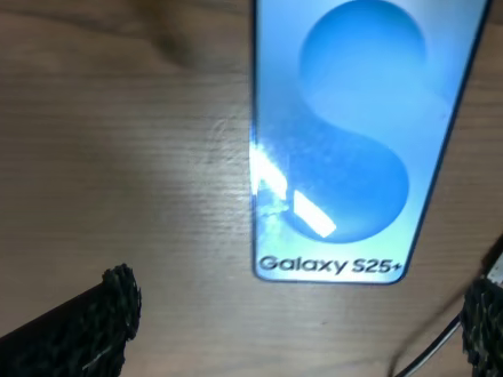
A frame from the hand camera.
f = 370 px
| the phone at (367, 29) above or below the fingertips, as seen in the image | Above. |
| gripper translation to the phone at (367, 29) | 2 centimeters to the right, 6 centimeters up, 6 centimeters forward. |
